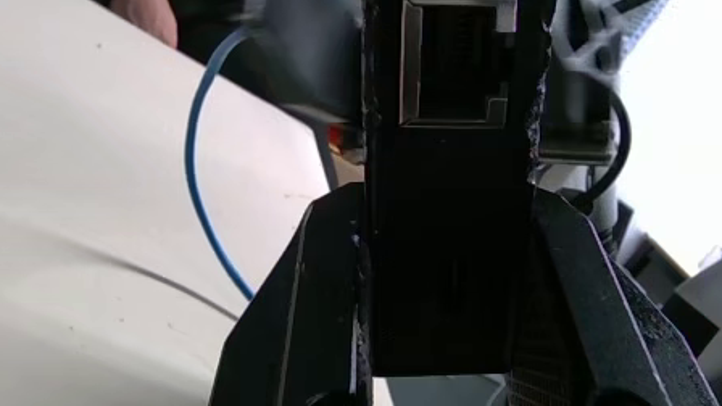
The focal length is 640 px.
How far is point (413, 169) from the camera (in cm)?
8.0
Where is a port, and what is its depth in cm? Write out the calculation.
Position in the image: (460, 36)
Edge pixels: (404, 60), (512, 63)
Size in the image = √((512 − 404)² + (63 − 60)²) = 108 px
Physical size ≈ 1.3 cm
Depth = focal length × physical size ÷ size in the image = 640 × 1.3 ÷ 108 = 7.7 cm
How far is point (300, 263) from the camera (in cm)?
7.6
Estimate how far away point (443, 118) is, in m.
0.08
